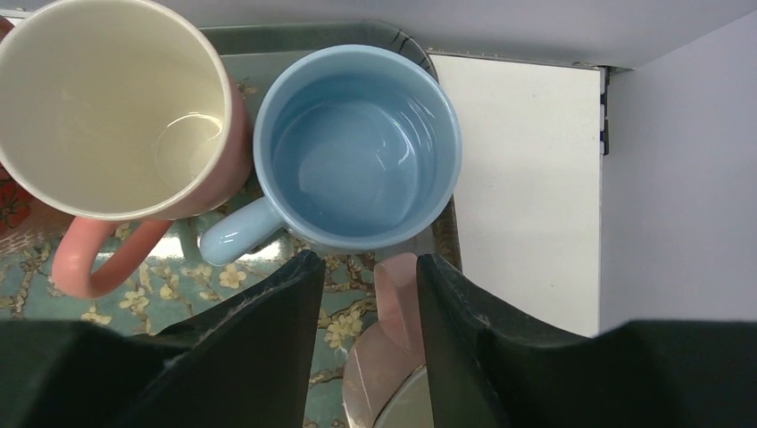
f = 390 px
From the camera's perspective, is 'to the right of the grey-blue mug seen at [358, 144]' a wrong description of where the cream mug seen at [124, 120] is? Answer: yes
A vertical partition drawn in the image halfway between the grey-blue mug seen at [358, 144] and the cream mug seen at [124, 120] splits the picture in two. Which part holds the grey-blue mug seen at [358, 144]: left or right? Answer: right
